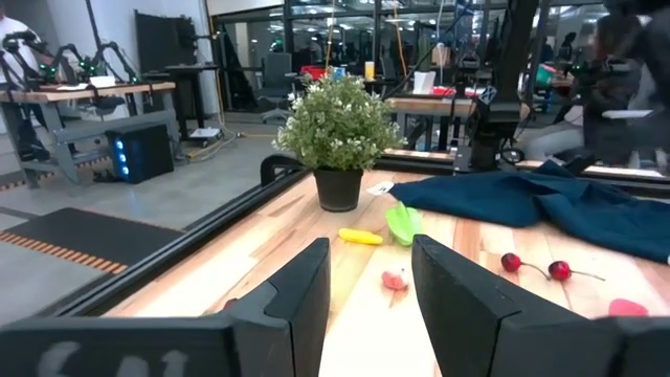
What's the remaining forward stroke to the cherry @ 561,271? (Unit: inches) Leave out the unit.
9.2
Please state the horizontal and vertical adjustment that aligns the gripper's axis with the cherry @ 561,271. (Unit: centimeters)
24.4 to the right and 16.1 down
